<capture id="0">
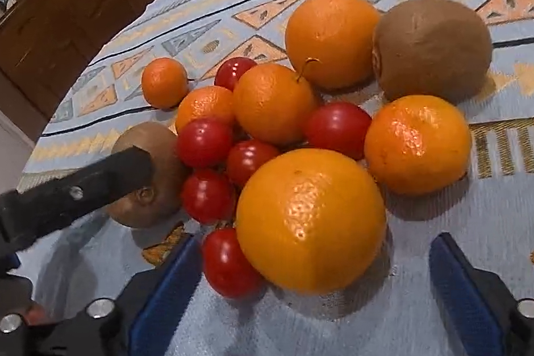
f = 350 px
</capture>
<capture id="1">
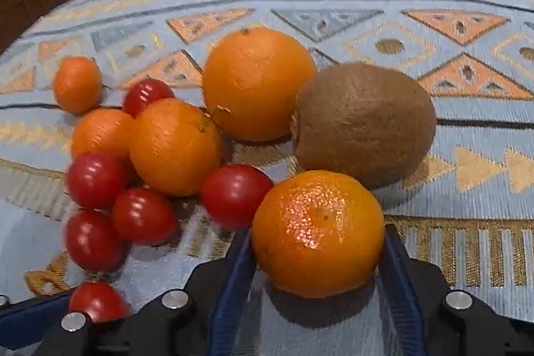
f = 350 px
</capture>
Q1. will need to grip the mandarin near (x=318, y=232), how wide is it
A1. about 4.3 centimetres

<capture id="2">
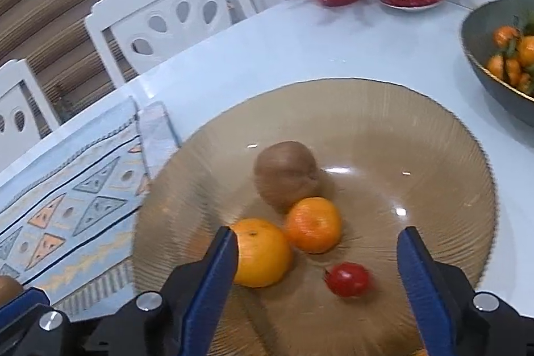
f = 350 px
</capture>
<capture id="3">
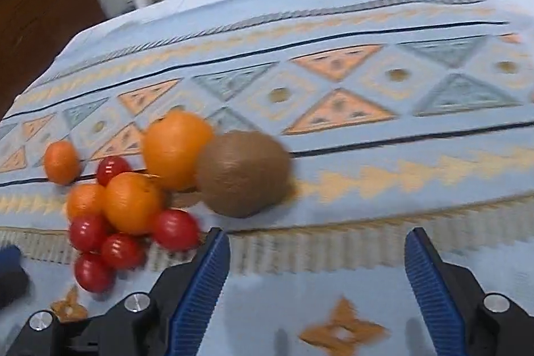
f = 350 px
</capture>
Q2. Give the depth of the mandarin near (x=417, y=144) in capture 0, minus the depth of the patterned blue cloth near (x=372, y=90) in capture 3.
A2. -14.8 centimetres

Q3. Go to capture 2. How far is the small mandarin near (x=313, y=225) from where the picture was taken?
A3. about 26.5 centimetres

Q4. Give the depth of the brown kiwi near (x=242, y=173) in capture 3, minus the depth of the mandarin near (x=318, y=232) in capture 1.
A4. 9.4 centimetres

